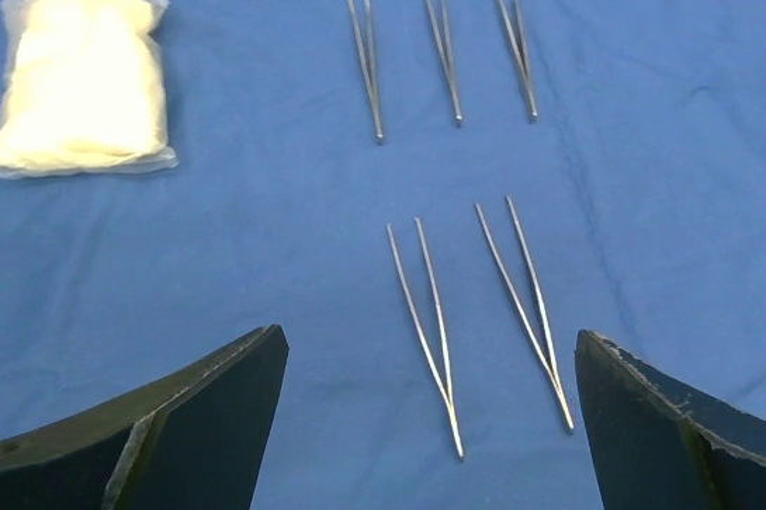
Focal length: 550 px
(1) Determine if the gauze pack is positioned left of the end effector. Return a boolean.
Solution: true
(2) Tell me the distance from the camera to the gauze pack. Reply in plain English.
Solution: Around 11.4 in.
